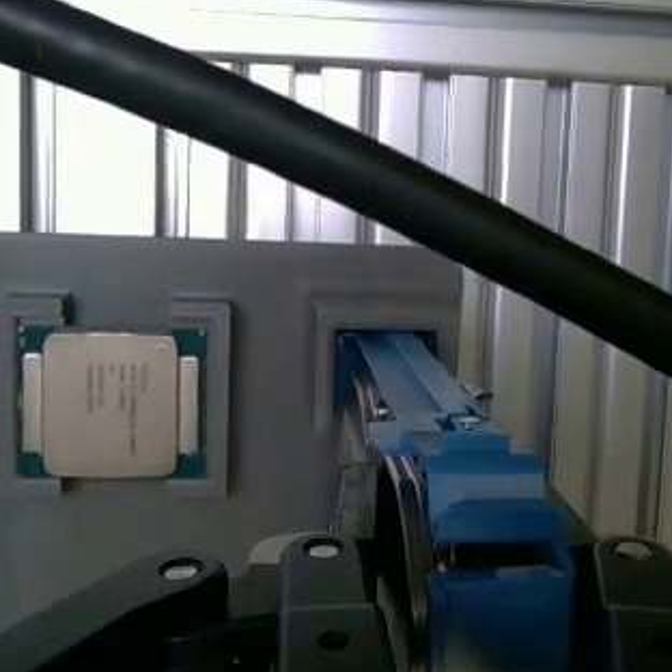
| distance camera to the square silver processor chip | 24.3 cm |
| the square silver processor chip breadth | 3.8 cm |
